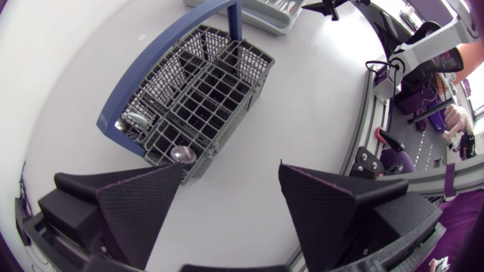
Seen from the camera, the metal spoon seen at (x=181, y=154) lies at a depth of 7.1 inches.
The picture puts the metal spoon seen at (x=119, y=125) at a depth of 7.8 inches.
